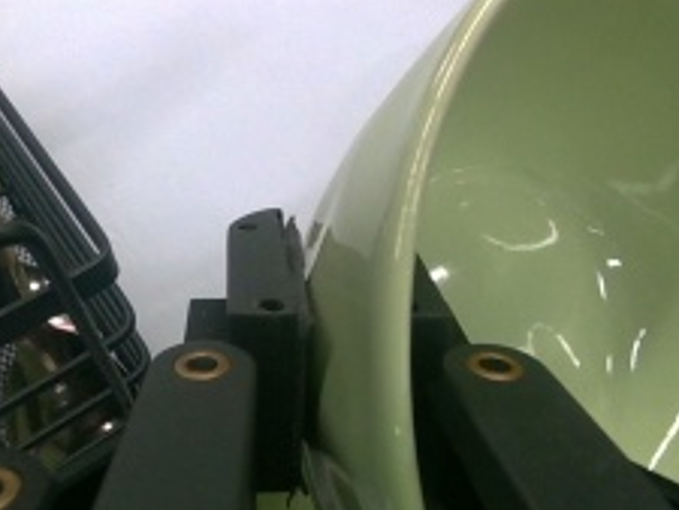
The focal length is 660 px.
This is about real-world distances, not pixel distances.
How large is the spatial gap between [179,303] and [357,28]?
7.08 inches

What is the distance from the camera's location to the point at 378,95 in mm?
311

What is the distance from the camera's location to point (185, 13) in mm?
341

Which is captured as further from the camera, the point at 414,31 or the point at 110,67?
the point at 414,31

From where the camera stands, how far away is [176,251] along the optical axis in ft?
0.83

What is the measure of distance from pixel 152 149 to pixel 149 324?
0.09m

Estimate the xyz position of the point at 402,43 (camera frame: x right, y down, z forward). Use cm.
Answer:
(3.0, -10.4, 33.3)

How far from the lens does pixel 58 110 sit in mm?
294

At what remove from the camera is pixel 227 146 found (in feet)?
0.94

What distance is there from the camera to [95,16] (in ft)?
1.10

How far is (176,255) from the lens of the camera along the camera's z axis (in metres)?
0.25

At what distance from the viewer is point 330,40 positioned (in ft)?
1.09

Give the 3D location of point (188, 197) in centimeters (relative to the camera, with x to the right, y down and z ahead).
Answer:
(-6.3, -2.4, 26.8)

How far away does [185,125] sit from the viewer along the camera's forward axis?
29.3cm

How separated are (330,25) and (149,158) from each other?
0.404ft

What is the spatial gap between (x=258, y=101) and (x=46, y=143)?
0.10 metres

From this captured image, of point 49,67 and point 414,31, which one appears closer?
point 49,67

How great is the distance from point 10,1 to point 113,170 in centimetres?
14.5

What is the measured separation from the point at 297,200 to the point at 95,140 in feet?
0.32

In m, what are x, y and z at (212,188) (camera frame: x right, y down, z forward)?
(-0.054, -0.028, 0.272)

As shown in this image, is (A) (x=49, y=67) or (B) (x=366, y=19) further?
(B) (x=366, y=19)
